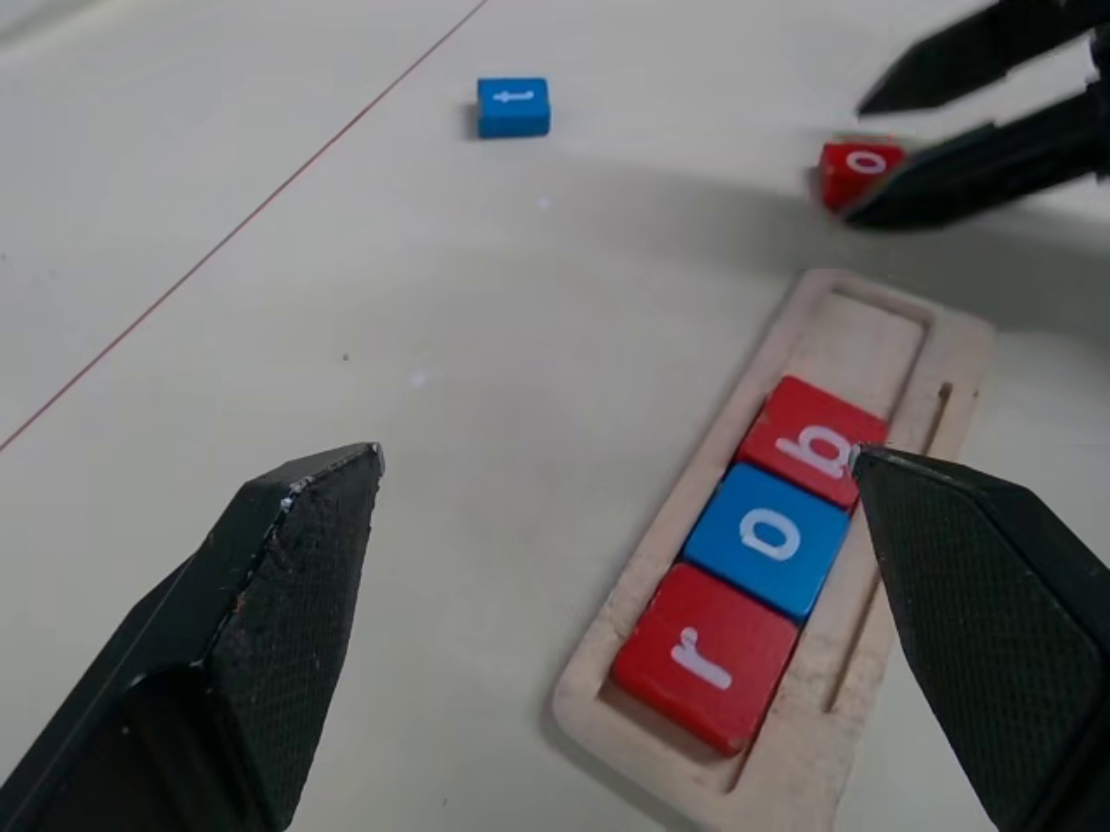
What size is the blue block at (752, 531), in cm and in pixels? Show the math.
Actual size: about 3.0 cm
Edges: (707, 509), (828, 569)
Size in the image = sqrt((828 - 707)^2 + (569 - 509)^2) = 135 px
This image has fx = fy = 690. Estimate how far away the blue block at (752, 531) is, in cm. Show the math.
Depth = focal length * actual size / size in the image = 690 * 3.0 / 135 = 15.3 cm
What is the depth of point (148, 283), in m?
0.212
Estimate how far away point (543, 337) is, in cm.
20.8
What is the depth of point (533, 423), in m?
0.191
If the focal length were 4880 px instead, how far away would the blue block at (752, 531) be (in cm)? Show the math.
Depth = focal length * actual size / size in the image = 4880 * 3.0 / 135 = 108.4 cm
